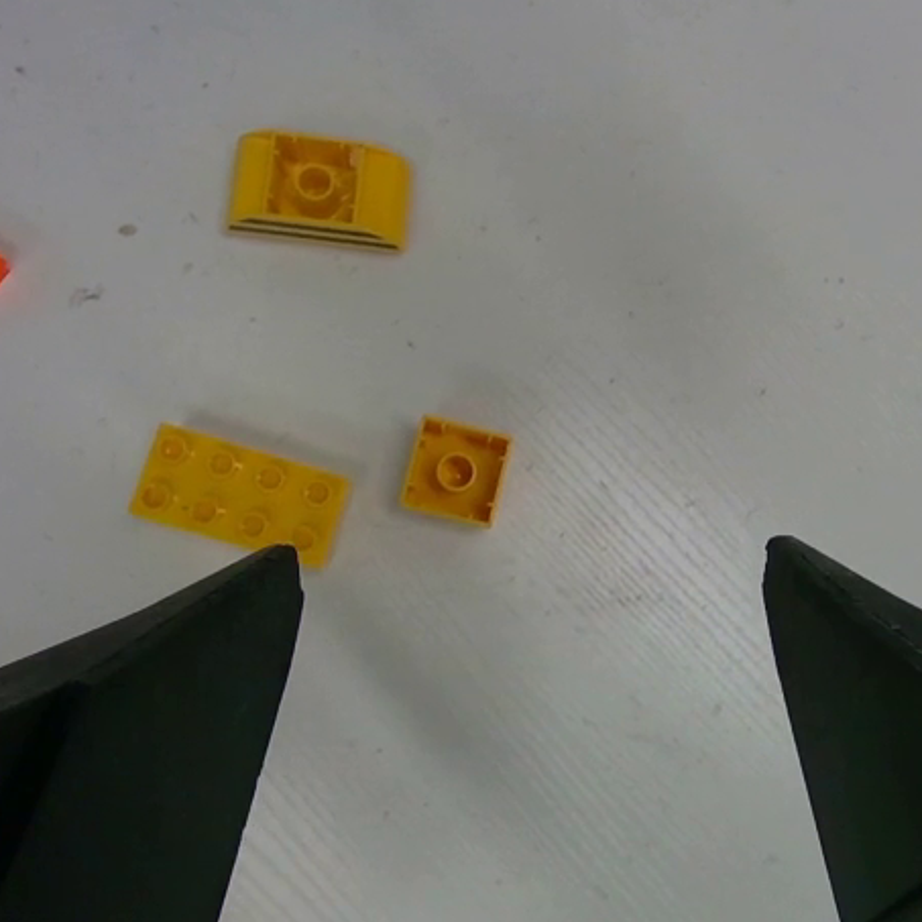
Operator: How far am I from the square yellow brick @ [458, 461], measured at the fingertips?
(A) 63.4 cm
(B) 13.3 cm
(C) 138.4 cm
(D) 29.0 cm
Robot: B
